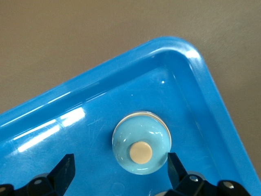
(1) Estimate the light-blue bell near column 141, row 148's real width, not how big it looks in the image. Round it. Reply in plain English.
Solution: The light-blue bell near column 141, row 148: about 6 cm.
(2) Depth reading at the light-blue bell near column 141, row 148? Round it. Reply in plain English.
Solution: 14 cm from the camera.
